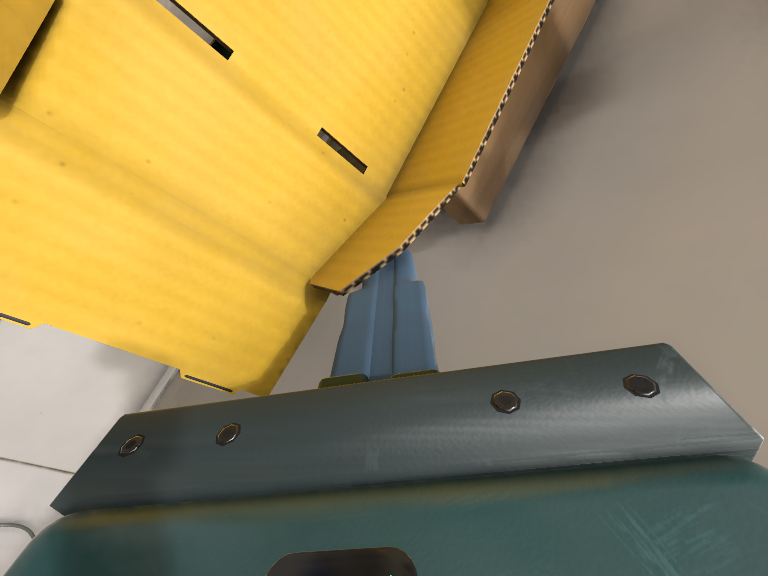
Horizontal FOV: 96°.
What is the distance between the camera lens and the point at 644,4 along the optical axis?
9.43 inches

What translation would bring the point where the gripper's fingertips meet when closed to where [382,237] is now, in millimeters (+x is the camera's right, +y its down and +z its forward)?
(-4, -13, -11)

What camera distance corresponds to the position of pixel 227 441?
63 mm

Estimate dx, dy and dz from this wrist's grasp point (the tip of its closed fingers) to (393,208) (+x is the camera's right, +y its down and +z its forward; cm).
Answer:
(0.1, -2.9, 0.6)

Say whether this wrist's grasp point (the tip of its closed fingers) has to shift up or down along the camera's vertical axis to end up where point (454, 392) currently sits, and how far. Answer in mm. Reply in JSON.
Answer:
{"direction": "down", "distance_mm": 26}

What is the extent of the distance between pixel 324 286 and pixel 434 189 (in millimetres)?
62

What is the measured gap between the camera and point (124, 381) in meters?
0.751

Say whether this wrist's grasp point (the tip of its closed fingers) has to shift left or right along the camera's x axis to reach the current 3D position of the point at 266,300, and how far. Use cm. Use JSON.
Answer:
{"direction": "left", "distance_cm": 5.6}

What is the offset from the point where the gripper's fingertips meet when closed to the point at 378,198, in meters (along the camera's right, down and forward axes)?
(-0.007, -0.038, 0.023)

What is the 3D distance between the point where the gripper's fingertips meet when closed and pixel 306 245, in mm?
42

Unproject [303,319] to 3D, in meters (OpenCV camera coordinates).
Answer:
(-0.038, 0.015, 0.162)

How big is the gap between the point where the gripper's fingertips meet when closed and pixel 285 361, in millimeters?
65

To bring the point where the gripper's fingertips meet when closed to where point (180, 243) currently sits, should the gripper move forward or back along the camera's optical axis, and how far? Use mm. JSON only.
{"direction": "back", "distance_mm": 20}

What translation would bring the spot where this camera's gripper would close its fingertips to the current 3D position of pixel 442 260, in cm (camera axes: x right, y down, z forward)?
(3.9, -1.2, 10.1)

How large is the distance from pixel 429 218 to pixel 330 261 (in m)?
0.051

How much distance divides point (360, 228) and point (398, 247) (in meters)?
0.043

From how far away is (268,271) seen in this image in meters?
0.151

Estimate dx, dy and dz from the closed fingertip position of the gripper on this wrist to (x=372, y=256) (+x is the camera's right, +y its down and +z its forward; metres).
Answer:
(-0.008, -0.004, -0.018)

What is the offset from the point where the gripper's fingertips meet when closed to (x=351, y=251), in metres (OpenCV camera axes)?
(-0.018, -0.008, -0.002)

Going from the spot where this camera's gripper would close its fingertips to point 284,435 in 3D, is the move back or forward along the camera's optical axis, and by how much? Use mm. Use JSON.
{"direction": "back", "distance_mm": 91}
